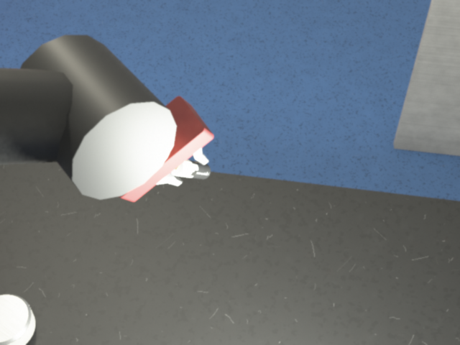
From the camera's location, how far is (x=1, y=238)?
1117 mm

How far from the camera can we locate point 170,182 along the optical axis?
70.4 cm

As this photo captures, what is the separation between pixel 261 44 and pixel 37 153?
7.251 ft

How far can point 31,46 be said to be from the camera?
259.9cm

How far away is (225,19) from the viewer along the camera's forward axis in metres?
2.714

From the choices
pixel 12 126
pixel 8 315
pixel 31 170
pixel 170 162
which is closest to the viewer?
pixel 12 126

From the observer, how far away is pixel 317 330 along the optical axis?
1.009 m

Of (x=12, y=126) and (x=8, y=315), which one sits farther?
(x=8, y=315)

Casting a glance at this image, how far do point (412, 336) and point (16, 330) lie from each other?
577 mm

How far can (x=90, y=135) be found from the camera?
0.456m

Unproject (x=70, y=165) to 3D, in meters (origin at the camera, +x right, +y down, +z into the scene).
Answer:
(-0.109, -0.005, 0.466)

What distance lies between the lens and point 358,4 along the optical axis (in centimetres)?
278.0

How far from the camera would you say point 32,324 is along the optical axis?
0.995 metres

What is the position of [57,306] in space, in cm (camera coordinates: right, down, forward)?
(-26.2, 20.4, 103.5)

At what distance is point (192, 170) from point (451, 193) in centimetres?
159.2

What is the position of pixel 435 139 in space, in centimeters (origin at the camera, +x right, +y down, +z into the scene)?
(66.2, -10.5, 218.9)

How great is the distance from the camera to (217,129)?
2311mm

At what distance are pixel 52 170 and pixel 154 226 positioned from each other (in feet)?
0.752

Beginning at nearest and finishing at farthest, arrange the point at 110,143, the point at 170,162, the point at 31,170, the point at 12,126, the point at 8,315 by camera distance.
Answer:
the point at 12,126 < the point at 110,143 < the point at 170,162 < the point at 8,315 < the point at 31,170

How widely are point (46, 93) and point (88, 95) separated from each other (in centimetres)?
2.8

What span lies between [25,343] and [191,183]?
38.5 cm

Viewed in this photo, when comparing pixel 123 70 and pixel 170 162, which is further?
pixel 170 162
